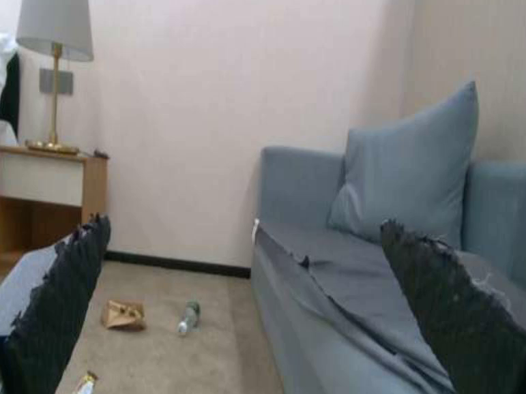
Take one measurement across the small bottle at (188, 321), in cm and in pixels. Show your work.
Actual size ~ 13.4 cm
Endpoints: (183, 335), (197, 302)
Size in the image = sqrt((197 - 183)**2 + (335 - 302)**2) = 36 px
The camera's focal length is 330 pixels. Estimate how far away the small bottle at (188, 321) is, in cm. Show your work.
Depth = focal length * actual size / size in the image = 330 * 13.4 / 36 = 122.8 cm
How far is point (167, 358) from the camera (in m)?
1.073
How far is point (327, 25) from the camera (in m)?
1.784
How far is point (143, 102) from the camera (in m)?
1.802
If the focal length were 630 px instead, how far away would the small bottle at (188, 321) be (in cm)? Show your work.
Depth = focal length * actual size / size in the image = 630 * 13.4 / 36 = 234.5 cm
